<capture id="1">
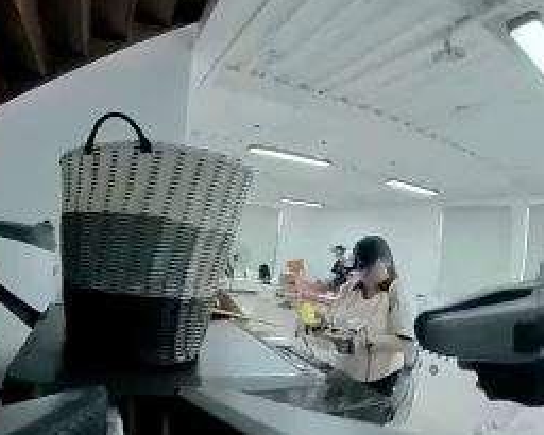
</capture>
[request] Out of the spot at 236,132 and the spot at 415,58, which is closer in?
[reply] spot at 415,58
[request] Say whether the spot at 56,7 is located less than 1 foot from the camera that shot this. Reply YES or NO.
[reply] NO
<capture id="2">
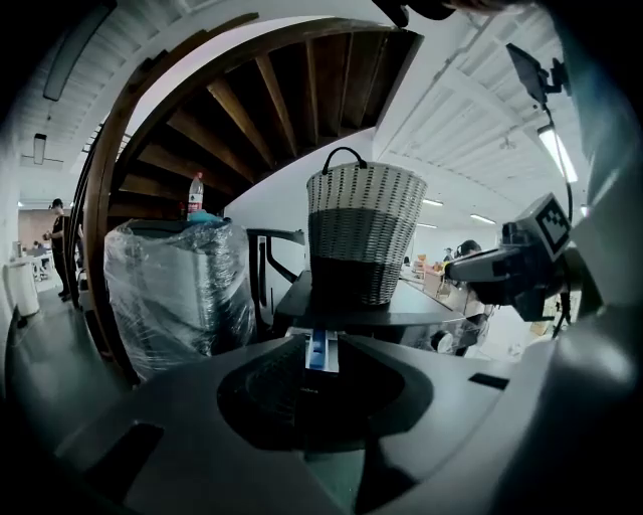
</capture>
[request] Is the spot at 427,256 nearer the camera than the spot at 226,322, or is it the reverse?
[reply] spot at 226,322
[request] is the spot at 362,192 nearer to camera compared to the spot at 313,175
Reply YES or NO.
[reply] YES
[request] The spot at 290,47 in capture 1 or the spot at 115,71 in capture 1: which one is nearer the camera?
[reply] spot at 115,71 in capture 1
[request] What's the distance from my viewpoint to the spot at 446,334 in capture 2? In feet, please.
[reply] 1
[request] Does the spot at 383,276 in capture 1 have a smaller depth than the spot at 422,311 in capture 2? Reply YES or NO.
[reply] NO
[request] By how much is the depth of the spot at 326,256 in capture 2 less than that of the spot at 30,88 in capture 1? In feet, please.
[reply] 3
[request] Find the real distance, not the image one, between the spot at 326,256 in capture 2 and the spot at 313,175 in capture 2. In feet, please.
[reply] 1
